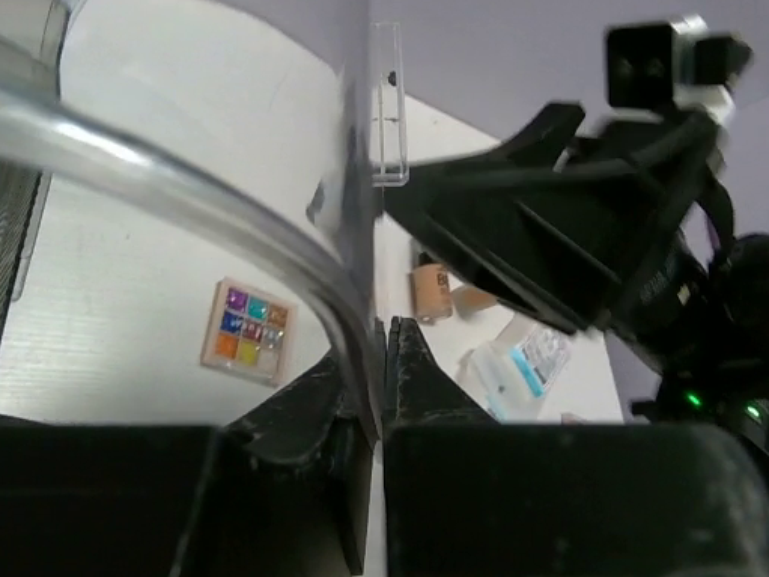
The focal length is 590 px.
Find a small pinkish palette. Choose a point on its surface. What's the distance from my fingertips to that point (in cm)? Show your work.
Where the fingertips would meet: pixel (384, 330), depth ≈ 14.9 cm
Small pinkish palette: pixel (252, 324), depth ≈ 47.7 cm
Forward = object depth - fingertip depth = 47.7 - 14.9 = 32.8 cm
Right of the fingertips ≈ -11.9 cm
Down from the fingertips ≈ 3.3 cm
Distance = sqrt(forward^2 + right^2 + down^2) = sqrt(32.8^2 + (-11.9)^2 + 3.3^2) = 35.0 cm
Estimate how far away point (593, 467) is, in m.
0.032
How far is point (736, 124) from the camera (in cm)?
87.1
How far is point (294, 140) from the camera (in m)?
0.573
